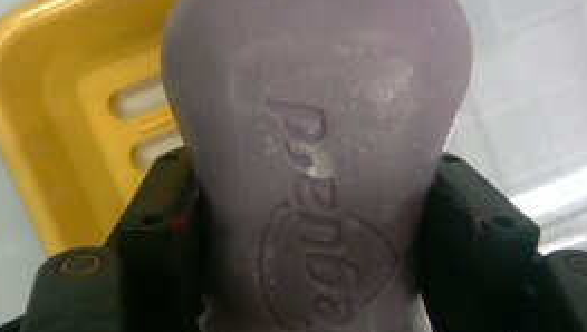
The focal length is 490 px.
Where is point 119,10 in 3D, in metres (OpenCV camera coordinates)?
(-0.048, -0.043, 0.131)

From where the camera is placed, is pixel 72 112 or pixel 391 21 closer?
pixel 391 21

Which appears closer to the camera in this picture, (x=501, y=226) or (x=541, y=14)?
(x=501, y=226)

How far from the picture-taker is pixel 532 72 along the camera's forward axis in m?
0.17

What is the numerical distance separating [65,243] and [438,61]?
10.6cm

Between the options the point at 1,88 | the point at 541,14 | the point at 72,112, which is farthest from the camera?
the point at 541,14

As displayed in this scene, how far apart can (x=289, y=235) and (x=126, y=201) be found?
0.09 metres

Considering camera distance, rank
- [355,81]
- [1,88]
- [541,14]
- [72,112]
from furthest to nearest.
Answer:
[541,14], [72,112], [1,88], [355,81]

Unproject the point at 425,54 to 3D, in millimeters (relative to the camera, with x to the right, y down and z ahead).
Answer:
(19, -16, 70)

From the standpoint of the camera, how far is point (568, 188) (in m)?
0.17

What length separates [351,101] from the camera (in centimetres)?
6.9

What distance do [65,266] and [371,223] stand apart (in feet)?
0.15

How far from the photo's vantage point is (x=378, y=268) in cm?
7.5

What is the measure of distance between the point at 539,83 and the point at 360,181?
122mm

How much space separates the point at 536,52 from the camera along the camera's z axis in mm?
165

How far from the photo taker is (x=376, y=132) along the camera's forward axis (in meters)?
0.07

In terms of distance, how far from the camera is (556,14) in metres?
0.16

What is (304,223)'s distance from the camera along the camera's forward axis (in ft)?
0.24

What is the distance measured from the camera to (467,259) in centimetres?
7.3

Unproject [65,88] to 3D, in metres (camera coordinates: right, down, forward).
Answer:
(-0.069, -0.024, 0.142)

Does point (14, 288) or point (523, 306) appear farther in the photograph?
point (14, 288)

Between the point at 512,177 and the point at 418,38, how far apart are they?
0.383 feet
